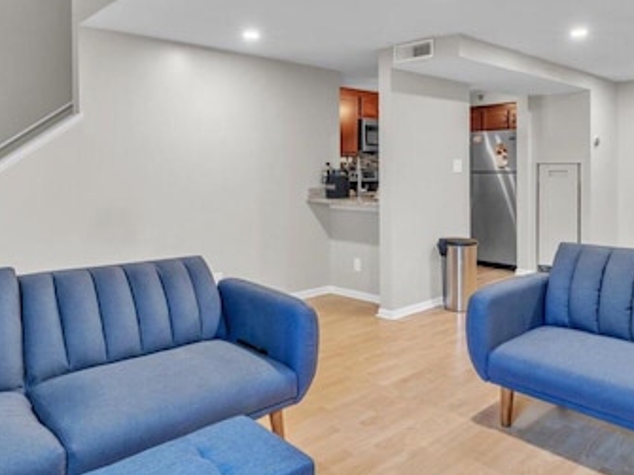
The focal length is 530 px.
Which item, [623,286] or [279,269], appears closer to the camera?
[623,286]

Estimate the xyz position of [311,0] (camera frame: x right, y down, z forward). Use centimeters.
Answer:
(-3, -143, 303)

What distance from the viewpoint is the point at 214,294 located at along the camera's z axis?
2.73 m

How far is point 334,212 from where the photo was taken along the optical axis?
534 cm

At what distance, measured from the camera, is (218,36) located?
3.98 meters

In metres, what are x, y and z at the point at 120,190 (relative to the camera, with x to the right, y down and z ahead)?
(-1.44, -0.37, 4.00)

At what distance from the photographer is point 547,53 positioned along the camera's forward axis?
14.5 feet

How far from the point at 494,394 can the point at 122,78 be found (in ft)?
10.9

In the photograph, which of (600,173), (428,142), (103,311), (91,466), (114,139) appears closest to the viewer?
(91,466)

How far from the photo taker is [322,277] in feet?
17.8

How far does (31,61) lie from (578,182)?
5.50m

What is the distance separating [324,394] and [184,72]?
2713 mm

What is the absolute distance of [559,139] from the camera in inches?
228

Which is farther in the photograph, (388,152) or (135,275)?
(388,152)

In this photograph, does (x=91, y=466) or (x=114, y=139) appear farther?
(x=114, y=139)

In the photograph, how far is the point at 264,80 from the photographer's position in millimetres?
4725

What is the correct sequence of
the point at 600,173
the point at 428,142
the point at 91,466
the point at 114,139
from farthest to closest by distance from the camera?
the point at 600,173 → the point at 428,142 → the point at 114,139 → the point at 91,466

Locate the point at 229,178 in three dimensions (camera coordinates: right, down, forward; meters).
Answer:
(-0.74, -0.53, 4.61)

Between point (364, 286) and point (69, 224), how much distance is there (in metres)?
2.63

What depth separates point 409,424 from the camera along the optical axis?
2.76 meters

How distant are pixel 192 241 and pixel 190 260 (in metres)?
1.73

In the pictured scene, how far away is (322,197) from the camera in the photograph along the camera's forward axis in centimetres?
526

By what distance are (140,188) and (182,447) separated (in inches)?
111
